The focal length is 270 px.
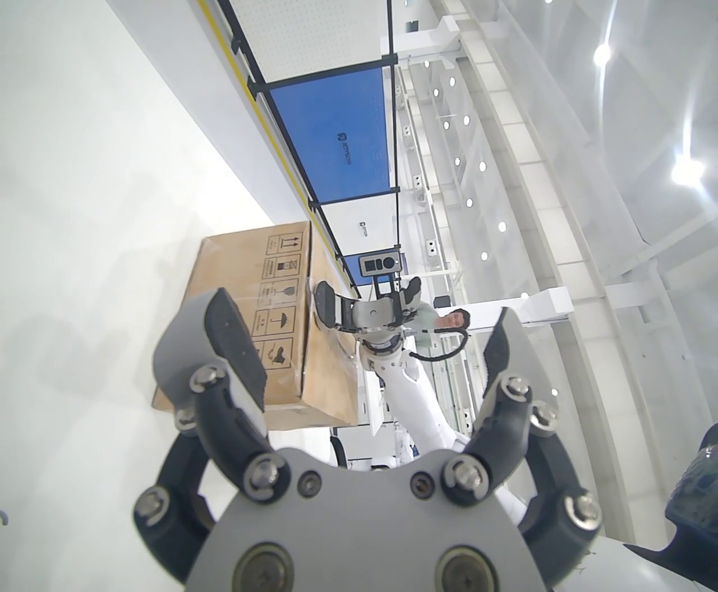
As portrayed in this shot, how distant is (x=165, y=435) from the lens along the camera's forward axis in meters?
0.277

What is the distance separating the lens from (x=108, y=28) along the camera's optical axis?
245 mm

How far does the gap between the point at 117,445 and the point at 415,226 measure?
282.75 inches

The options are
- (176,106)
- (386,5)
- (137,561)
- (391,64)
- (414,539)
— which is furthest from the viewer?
(391,64)

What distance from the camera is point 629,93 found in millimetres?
3565

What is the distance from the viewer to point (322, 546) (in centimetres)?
4.8

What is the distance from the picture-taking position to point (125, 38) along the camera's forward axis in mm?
266

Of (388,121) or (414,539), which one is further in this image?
(388,121)

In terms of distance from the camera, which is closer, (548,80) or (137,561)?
(137,561)

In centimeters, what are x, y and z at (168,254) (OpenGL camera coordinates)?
(-24.0, 5.1, -31.7)

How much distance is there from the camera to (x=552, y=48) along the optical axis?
453.9 cm

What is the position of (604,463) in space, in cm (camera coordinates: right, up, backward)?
(432.3, -303.5, -446.4)

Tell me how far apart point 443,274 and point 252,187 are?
6.082m

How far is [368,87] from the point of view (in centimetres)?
216.6

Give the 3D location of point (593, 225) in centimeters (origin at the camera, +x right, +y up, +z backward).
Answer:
(415.9, 131.0, -470.2)

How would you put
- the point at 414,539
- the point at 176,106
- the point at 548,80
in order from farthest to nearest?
the point at 548,80 > the point at 176,106 > the point at 414,539

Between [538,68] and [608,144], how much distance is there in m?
2.287

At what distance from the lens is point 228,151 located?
167.9 cm

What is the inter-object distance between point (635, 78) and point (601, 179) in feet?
5.088

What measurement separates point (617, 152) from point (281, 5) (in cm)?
523.9

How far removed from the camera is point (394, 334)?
0.370 metres

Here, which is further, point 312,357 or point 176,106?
point 176,106

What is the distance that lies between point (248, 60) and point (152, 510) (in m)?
2.685
